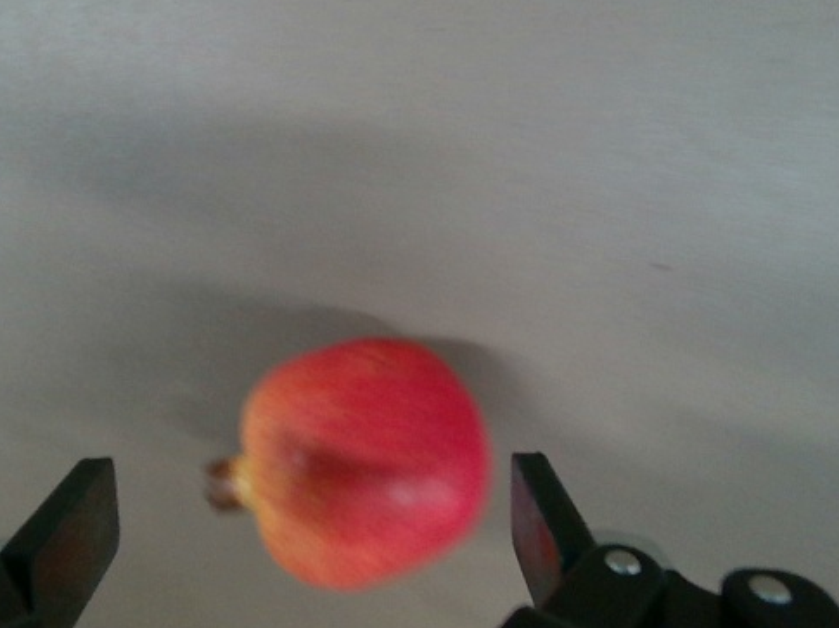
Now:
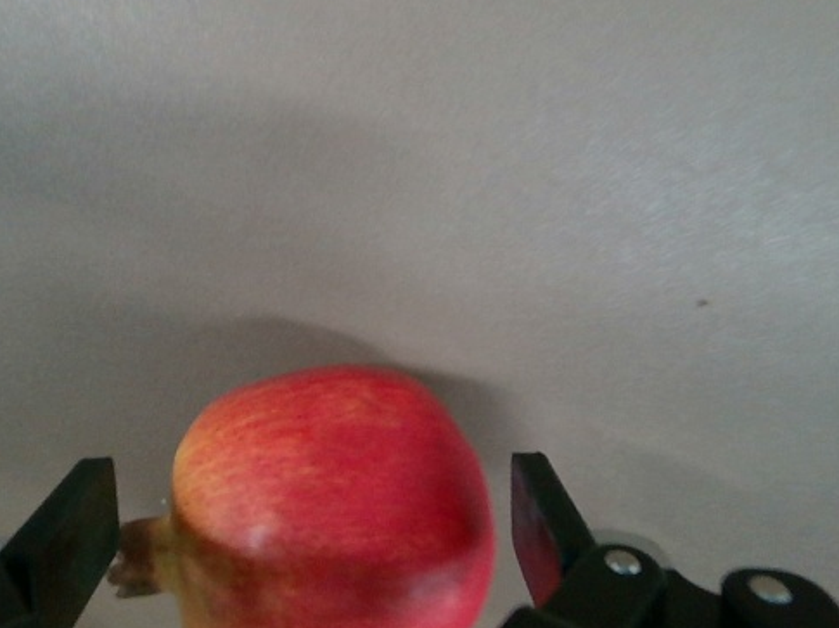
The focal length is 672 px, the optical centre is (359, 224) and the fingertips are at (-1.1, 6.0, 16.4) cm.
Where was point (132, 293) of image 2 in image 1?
[195, 280]
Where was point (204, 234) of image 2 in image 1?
[251, 231]
